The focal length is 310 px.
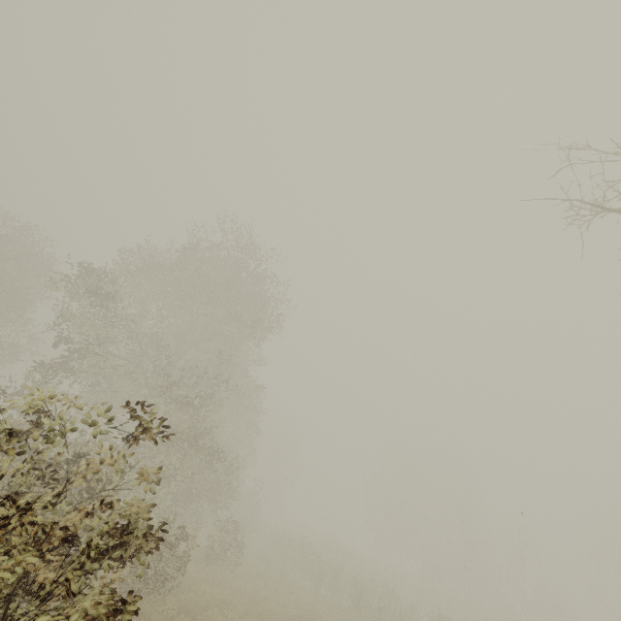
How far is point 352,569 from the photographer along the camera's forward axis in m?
25.6

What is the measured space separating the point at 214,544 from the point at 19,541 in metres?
16.8

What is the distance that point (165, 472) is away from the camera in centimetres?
1402

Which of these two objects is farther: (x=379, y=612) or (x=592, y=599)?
(x=592, y=599)

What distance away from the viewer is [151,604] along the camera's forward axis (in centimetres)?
967

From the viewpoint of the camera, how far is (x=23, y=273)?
21703mm

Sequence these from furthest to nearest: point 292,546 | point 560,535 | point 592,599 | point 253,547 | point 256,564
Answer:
1. point 560,535
2. point 592,599
3. point 253,547
4. point 292,546
5. point 256,564

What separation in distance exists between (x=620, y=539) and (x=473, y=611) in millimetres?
34072

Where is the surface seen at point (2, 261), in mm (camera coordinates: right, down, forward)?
(-20262, -3223, 20422)

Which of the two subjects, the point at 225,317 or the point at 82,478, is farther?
the point at 225,317

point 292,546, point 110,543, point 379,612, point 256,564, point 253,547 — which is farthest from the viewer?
point 253,547

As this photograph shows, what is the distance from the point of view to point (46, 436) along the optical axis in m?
3.28

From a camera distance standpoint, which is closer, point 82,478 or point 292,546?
point 82,478

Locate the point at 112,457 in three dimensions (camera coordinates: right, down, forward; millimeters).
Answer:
(-1871, 1386, 2928)

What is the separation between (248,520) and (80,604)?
30.8m

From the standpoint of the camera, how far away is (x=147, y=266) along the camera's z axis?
63.5 feet

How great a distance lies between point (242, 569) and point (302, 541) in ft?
29.0
